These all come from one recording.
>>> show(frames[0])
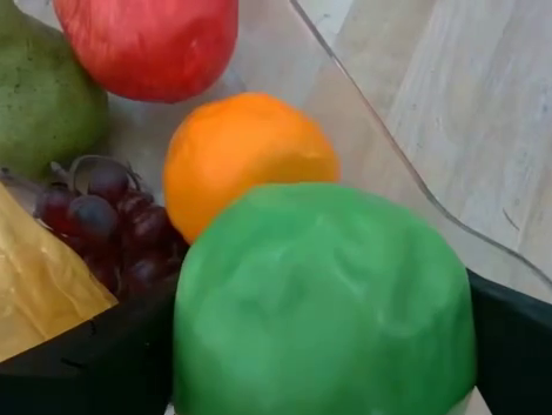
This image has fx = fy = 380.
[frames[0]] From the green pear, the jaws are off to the right as seen in the photo.
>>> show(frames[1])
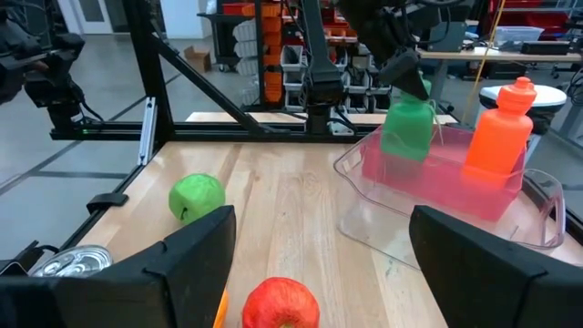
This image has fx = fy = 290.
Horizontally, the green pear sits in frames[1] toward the left.
